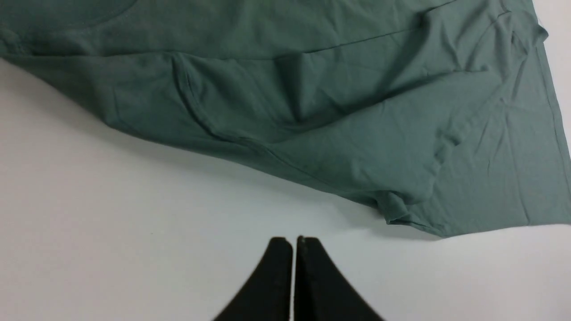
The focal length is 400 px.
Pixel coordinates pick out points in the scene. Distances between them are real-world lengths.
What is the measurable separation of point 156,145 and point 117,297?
0.335 feet

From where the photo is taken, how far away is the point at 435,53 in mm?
469

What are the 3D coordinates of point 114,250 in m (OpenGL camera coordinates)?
(-0.109, -0.054, -0.256)

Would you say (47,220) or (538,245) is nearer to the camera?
(47,220)

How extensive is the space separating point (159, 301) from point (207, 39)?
7.80 inches

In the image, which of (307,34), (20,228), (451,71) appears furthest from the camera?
(451,71)

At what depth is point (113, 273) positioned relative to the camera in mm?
253

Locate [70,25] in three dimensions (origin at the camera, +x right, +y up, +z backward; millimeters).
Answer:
(-143, 93, -268)

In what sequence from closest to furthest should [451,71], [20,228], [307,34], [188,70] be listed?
[20,228] → [188,70] → [307,34] → [451,71]

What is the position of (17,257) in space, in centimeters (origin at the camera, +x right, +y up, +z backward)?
(-15.2, -5.2, -22.8)

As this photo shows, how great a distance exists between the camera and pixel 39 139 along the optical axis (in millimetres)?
246

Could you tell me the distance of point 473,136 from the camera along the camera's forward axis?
485 millimetres

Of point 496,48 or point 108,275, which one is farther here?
point 496,48

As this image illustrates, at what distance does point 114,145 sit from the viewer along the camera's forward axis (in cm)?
26.8

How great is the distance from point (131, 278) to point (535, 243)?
1.582 feet

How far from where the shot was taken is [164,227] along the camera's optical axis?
0.274 metres

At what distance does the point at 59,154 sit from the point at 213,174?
100mm

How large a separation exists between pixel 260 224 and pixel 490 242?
29.6 cm

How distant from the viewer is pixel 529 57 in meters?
0.609

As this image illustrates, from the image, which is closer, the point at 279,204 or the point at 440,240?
the point at 279,204

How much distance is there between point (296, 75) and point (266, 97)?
0.134ft

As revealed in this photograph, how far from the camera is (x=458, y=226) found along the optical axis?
1.430ft

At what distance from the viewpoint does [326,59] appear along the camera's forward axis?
38.1 cm
